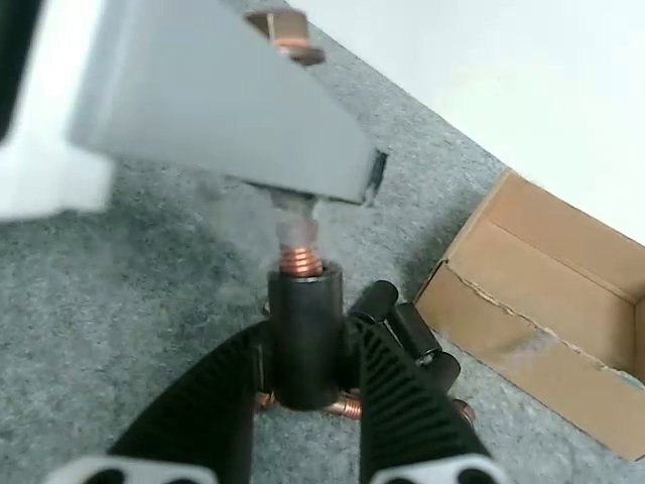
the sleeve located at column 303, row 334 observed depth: 4 in
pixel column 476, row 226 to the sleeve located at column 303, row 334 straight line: 12 in
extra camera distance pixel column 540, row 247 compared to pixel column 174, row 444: 12 in
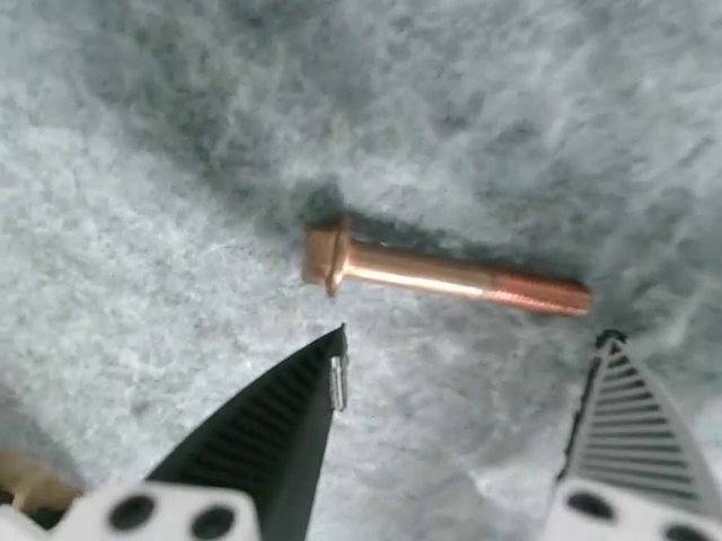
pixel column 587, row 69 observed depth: 5 in
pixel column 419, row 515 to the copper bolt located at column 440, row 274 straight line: 4 in
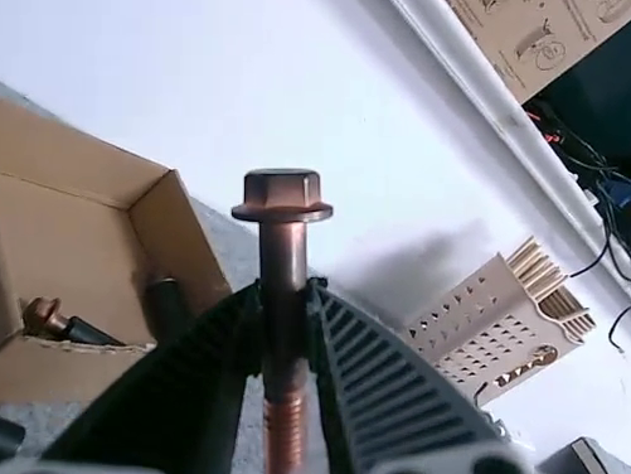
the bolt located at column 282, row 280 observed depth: 5 in
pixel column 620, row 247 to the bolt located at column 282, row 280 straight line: 28 in
